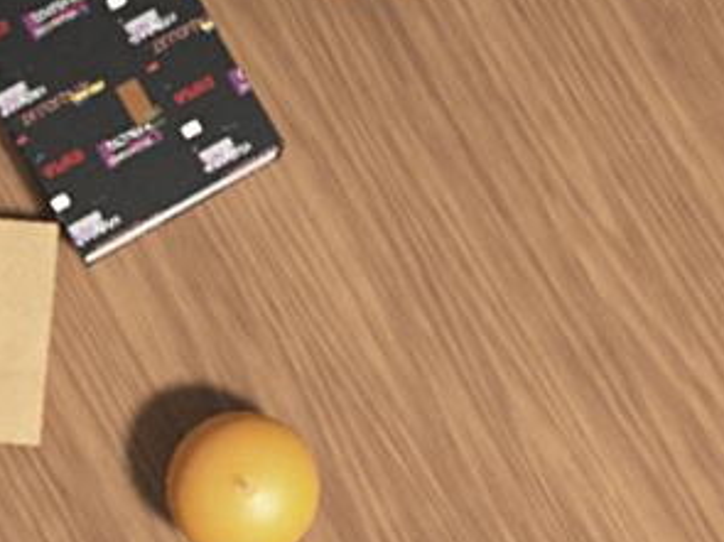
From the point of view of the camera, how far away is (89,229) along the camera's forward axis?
77.7cm

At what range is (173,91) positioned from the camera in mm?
793

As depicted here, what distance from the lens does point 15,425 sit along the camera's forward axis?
0.771 m

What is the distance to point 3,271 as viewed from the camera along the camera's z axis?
78.1cm

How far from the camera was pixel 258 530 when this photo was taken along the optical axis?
2.422 ft

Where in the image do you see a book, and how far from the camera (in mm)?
(101, 62), 790 mm

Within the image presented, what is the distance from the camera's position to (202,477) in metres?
0.738
